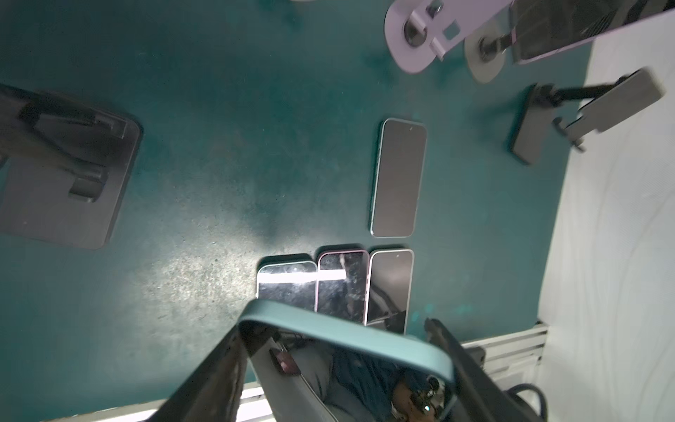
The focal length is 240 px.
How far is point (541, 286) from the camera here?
0.49 meters

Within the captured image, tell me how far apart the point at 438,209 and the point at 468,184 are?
0.07 m

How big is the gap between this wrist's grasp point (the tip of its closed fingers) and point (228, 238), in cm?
20.2

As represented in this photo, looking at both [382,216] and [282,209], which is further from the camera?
[382,216]

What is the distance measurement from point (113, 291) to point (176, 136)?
6.01 inches

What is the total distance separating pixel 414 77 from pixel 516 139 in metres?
0.22

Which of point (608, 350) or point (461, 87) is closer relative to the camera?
point (461, 87)

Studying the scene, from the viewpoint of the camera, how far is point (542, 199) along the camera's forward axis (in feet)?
1.48

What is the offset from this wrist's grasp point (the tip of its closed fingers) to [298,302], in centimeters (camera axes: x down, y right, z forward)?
(6.5, -4.3, 19.9)

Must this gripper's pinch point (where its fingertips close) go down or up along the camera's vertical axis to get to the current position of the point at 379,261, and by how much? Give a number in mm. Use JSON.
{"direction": "down", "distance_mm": 27}

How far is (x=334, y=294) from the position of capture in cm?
31.1

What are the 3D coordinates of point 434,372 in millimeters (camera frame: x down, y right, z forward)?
(44, 28, 66)

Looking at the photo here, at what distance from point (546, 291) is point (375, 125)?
1.845 ft

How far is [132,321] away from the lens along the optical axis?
23.8cm

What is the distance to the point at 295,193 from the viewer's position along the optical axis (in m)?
0.28

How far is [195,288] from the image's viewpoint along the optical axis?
0.26 metres

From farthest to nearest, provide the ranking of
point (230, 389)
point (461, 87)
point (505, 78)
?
point (505, 78), point (461, 87), point (230, 389)

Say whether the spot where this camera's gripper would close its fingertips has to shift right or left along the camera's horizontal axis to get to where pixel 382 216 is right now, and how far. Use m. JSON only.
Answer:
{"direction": "right", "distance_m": 0.067}

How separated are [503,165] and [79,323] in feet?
1.90

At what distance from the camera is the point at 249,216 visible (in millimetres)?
265

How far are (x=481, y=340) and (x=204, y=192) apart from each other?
522mm

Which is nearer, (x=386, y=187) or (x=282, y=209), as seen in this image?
(x=282, y=209)

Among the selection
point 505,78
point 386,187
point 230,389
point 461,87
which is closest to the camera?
point 230,389

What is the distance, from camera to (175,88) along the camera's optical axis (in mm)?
224

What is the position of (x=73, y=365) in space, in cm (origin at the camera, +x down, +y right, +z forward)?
(14.6, -24.8, 22.6)

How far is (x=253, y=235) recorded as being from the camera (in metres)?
0.27

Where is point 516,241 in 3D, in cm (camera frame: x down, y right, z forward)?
(6.9, 34.0, 44.0)
